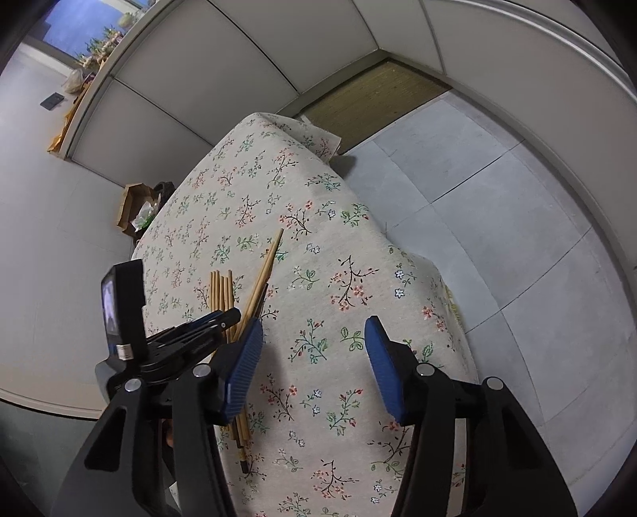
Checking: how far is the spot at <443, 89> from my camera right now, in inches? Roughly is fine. It's roughly 23 in from the lens.
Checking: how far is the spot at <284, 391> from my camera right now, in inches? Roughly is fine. It's roughly 10 in from the lens.
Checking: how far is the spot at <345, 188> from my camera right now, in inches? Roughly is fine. It's roughly 13 in from the lens.
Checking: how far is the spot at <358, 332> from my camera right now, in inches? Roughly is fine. It's roughly 9 in from the lens.
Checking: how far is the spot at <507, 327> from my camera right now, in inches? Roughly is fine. It's roughly 15 in from the lens.
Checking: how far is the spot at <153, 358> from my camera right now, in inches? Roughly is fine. It's roughly 6 in from the lens.
